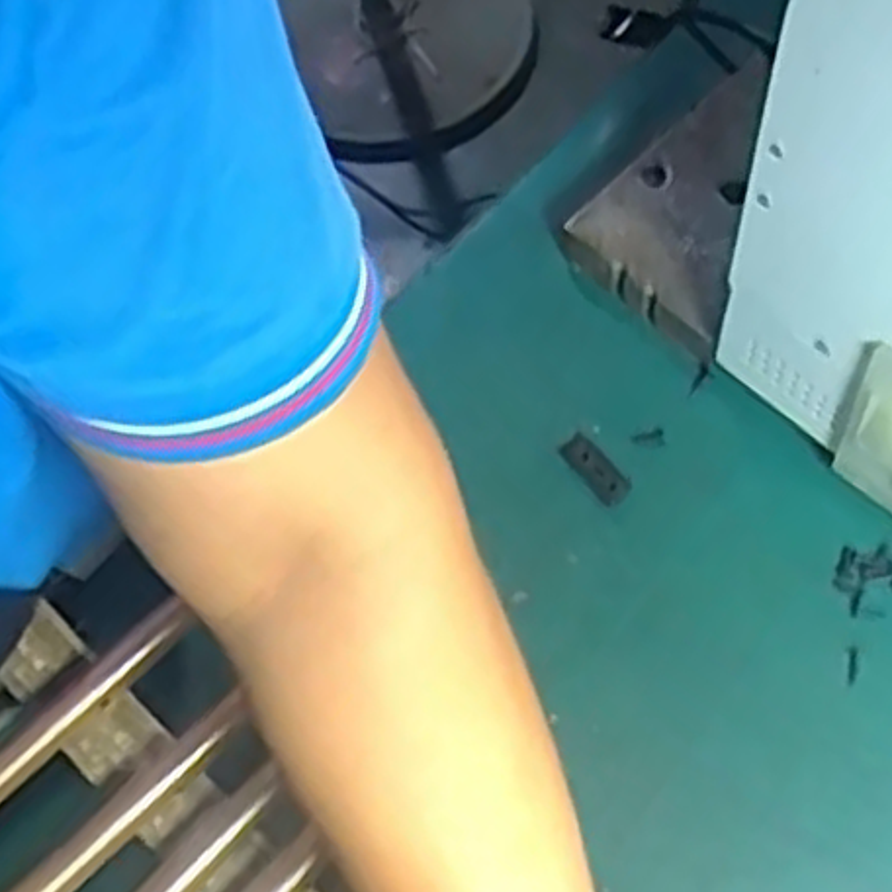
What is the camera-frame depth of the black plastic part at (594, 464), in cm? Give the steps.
Edges: (567, 439), (622, 500)
Real size across the line of sight ≈ 3.9 cm
Size in the image = √((622 - 567)² + (500 - 439)²) = 82 px
Focal length ≈ 1280 px
Distance from the camera = focal length × real size / size in the image = 1280 × 3.9 / 82 = 60.9 cm
